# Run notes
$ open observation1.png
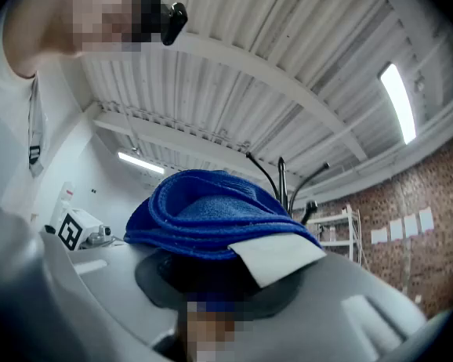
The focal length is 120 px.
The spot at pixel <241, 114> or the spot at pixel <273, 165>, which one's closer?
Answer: the spot at pixel <241, 114>
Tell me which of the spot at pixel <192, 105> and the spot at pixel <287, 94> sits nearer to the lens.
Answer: the spot at pixel <287, 94>
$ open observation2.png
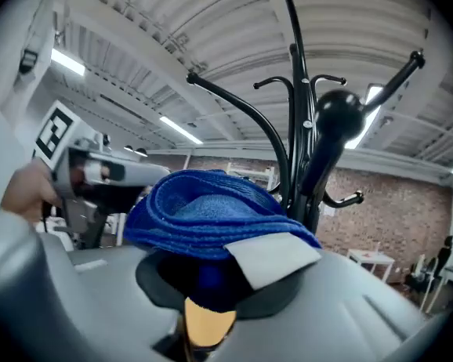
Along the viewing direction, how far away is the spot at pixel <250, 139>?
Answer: 10.0 ft
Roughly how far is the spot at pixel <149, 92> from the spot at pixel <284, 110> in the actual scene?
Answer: 8.7 ft
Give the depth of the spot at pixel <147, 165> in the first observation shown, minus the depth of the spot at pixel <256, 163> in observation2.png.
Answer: -1.7 ft
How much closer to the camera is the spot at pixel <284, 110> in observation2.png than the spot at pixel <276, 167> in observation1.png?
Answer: 2.3 ft
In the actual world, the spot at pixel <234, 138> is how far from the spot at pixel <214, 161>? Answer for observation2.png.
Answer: 3.5 ft
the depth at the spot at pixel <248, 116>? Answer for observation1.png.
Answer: 4.9 ft
